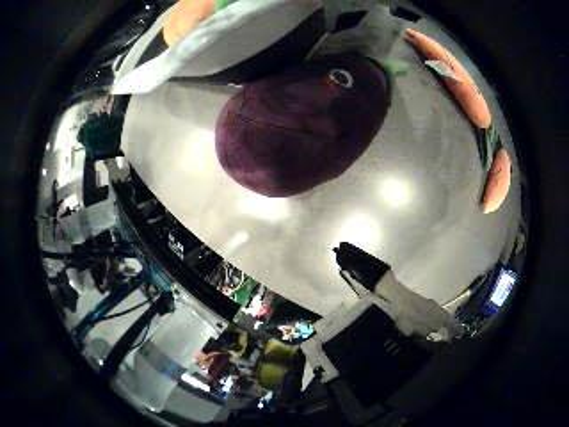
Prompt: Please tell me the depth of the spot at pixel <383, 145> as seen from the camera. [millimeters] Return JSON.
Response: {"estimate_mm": 106}

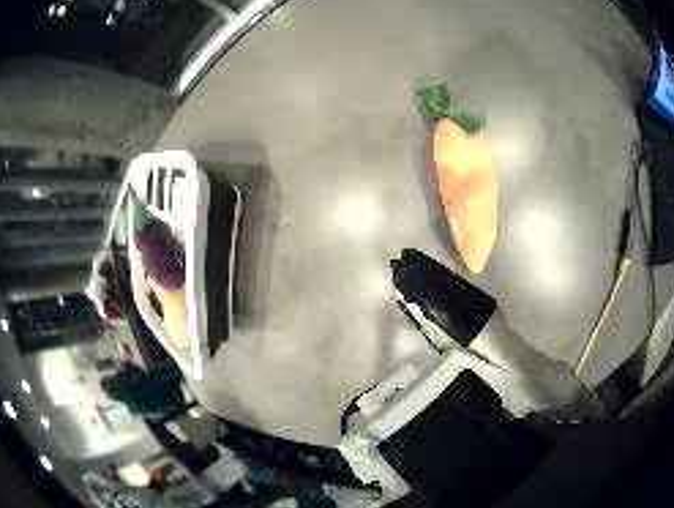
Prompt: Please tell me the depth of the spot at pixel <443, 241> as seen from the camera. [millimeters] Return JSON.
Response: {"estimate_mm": 226}

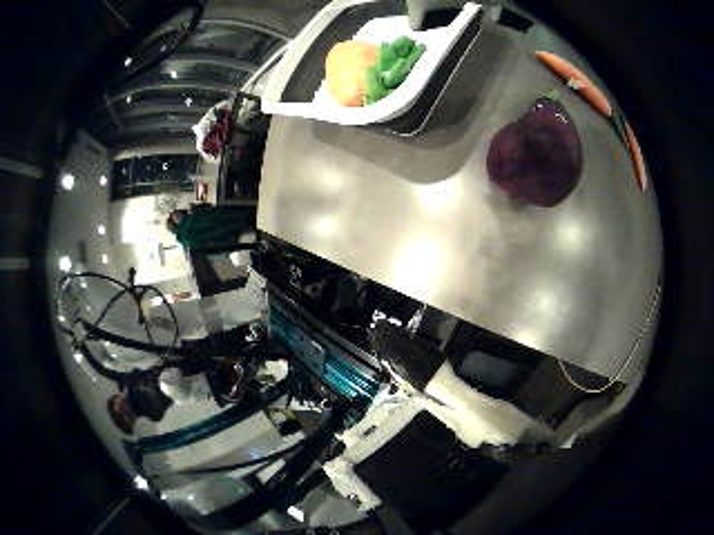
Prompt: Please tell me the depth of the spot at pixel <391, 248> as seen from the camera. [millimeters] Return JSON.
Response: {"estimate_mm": 249}

